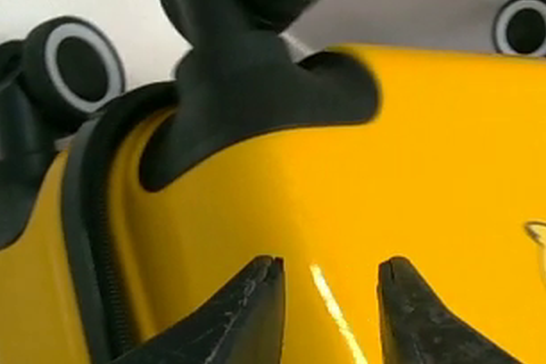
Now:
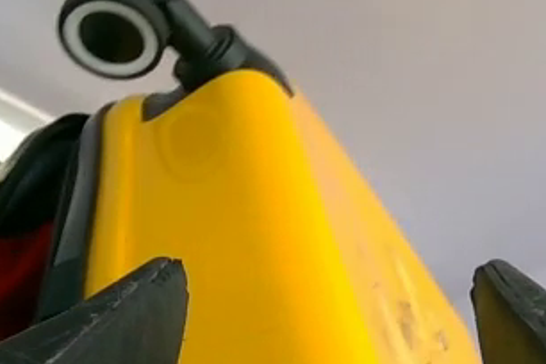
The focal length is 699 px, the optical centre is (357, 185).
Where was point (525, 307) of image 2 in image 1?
on the gripper
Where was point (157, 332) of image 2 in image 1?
on the gripper
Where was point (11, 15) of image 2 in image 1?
out of view
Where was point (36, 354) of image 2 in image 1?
on the gripper
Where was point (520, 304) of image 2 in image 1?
on the gripper
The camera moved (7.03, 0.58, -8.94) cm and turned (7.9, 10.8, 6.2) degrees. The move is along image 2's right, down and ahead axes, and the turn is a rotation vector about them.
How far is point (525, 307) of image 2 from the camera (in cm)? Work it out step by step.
Match in image 1: it moves with the camera, so can't triangulate
Depth by eye ≈ 11.0 cm
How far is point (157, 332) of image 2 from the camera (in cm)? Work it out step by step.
Match in image 1: it moves with the camera, so can't triangulate
Depth by eye ≈ 12.7 cm
